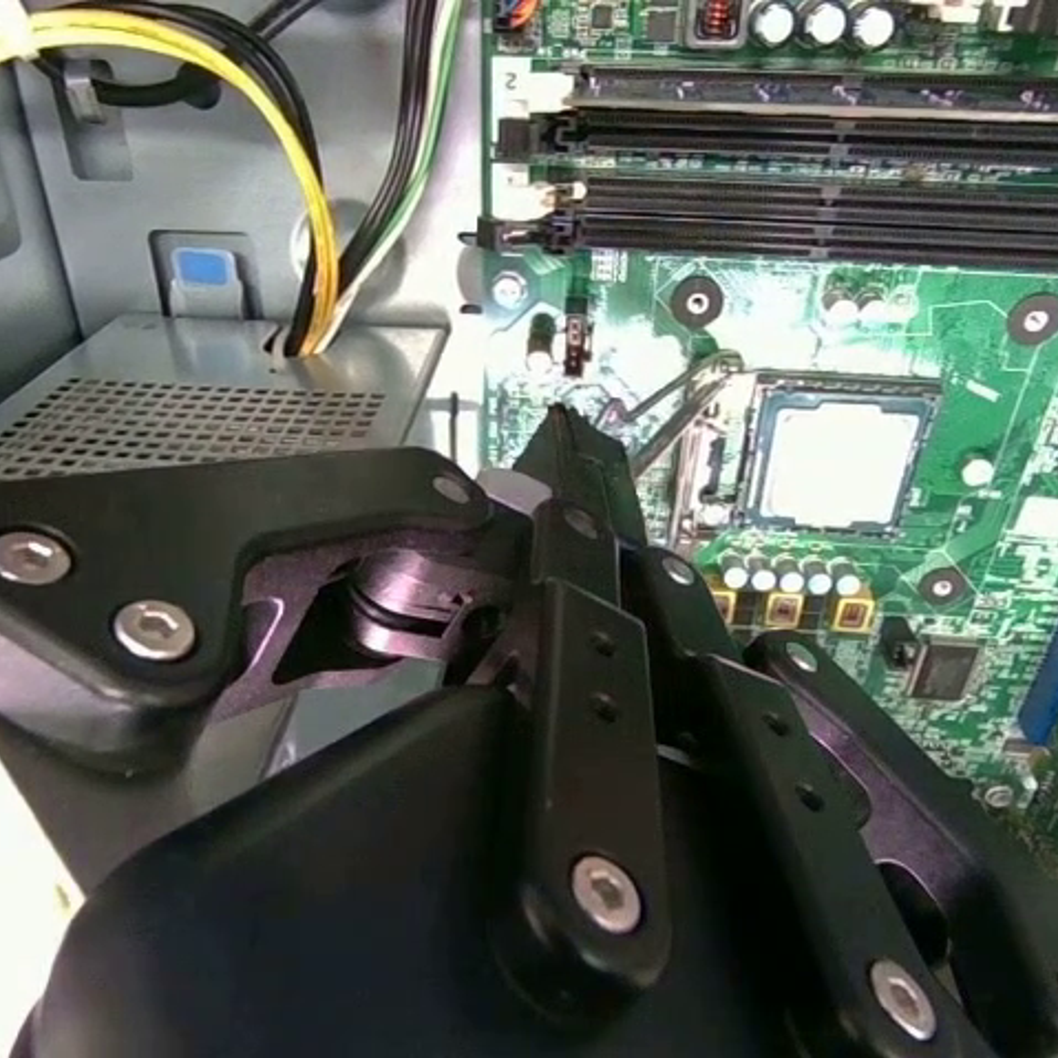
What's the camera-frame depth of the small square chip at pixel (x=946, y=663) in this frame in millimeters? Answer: 246 millimeters
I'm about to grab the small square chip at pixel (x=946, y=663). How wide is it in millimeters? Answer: 15 millimeters
